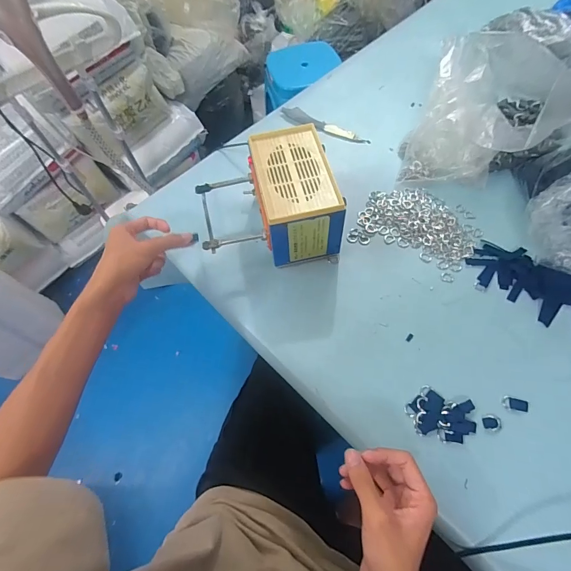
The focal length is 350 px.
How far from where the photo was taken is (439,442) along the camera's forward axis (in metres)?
0.446

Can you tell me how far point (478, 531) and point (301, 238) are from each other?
41.9cm

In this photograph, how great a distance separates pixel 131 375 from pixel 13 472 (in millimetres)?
950

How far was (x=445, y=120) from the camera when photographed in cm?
60.5

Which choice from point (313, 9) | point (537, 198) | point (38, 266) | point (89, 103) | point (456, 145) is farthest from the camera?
point (313, 9)

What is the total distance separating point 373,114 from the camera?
75.5cm

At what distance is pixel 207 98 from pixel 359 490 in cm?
166.6

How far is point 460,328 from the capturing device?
519 mm

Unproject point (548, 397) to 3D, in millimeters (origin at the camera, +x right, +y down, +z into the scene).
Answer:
(344, 147, 458)

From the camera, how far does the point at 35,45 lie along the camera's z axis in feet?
2.471

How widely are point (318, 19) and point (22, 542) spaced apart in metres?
2.170

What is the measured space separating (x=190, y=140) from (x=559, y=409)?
145.3 centimetres

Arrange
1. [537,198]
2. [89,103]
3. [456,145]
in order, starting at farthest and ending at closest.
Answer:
[89,103]
[456,145]
[537,198]

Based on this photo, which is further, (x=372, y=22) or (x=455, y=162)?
(x=372, y=22)

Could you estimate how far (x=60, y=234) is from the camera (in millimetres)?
1387

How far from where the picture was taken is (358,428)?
46.7 centimetres

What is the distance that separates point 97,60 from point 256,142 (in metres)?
0.869

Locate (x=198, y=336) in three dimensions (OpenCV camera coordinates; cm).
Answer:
(-32.7, 19.0, 130.8)

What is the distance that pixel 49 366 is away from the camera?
1.267ft

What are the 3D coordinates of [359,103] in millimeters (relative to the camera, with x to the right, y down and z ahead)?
(163, -402, 775)

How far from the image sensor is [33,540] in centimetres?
27.2

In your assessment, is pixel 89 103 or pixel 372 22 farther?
pixel 372 22
